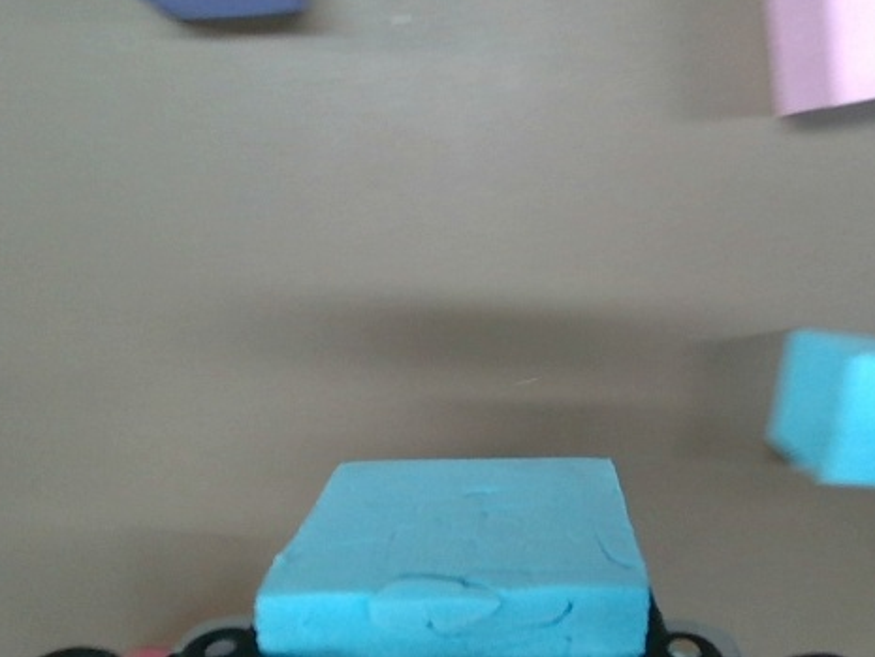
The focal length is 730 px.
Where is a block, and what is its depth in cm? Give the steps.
Location: (456, 601)
Edge pixels: (256, 603), (648, 603)
Apparent span = 648 − 256 = 392 px
Real span ≈ 5.9 cm
Distance from the camera = focal length × real span ÷ apparent span = 730 × 5.9 ÷ 392 = 11.0 cm
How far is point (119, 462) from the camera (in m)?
0.352
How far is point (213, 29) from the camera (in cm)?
32.2
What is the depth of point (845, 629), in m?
0.404
